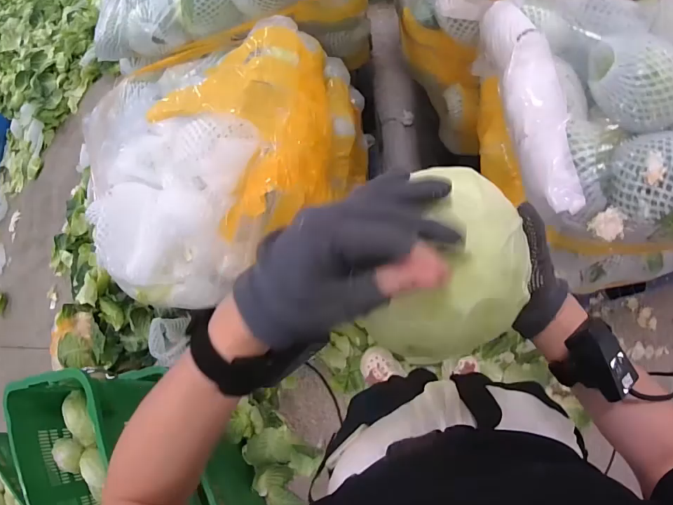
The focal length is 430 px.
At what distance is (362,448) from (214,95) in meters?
0.613

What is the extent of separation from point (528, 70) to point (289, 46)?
0.441m

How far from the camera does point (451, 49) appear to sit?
0.899 m

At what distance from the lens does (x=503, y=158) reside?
80.0 centimetres

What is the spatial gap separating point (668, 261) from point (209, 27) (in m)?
1.270

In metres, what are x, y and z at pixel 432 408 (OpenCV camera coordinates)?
(0.099, 0.168, 0.431)

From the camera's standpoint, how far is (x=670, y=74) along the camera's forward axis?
42.8 centimetres

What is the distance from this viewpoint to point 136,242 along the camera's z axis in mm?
806

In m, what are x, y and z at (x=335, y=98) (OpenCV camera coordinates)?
(-0.008, -0.337, 0.907)

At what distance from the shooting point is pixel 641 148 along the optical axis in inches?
18.56

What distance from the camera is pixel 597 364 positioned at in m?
0.279

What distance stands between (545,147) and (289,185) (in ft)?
1.384

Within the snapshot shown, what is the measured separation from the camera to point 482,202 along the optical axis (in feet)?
0.863

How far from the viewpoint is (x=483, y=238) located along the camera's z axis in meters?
0.252

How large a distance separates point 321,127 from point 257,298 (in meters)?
0.612

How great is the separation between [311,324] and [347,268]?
4.0 cm

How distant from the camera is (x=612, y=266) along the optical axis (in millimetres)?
885

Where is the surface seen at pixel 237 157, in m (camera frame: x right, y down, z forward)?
(-0.179, -0.166, 0.744)

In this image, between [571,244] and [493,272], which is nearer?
[493,272]
